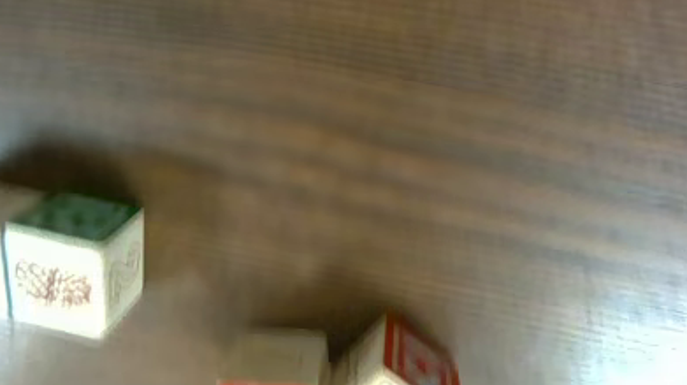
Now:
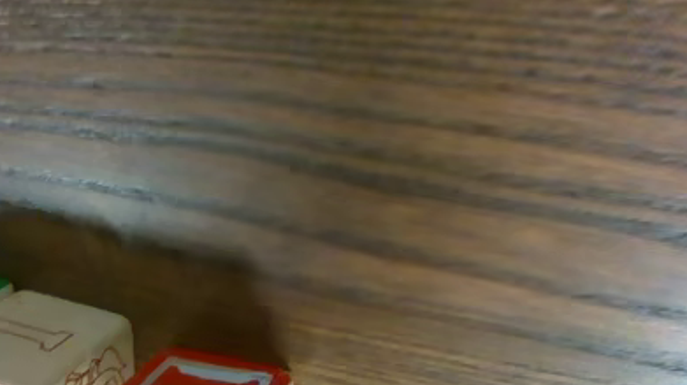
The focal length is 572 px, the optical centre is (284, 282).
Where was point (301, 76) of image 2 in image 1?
[364, 75]
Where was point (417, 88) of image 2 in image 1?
[434, 88]
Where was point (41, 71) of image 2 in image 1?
[177, 55]
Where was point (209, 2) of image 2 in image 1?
[309, 24]
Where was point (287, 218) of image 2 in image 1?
[344, 163]
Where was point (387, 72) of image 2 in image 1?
[417, 78]
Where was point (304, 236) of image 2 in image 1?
[354, 174]
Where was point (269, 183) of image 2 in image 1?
[335, 140]
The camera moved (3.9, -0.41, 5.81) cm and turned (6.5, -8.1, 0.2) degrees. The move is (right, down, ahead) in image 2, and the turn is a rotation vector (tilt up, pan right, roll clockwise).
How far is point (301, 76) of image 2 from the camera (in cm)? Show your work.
Same point in image 1: (364, 75)
Lens distortion: small
Corrected for the turn = (364, 75) rotated by (-6.5, 8.1, -0.2) degrees = (444, 141)
Parallax in x = 444 - 301 = 143 px
Pixels from centre = 444 - 284 = 160 px
Depth = (focal length * move right - pixels from centre * move ahead) / parallax = (572 * 3.9 - 160 * 5.81) / 143 = (2230.8 - 929.6) / 143 = 1301.2 / 143 = 9.1 cm
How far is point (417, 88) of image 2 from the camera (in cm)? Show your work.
Same point in image 1: (434, 88)
Lens distortion: small
Corrected for the turn = (434, 88) rotated by (-6.5, 8.1, -0.2) degrees = (517, 150)
Parallax in x = 517 - 417 = 100 px
Pixels from centre = 517 - 284 = 233 px
Depth = (focal length * move right - pixels from centre * move ahead) / parallax = (572 * 3.9 - 233 * 5.81) / 100 = (2230.8 - 1353.73) / 100 = 877.07 / 100 = 8.8 cm
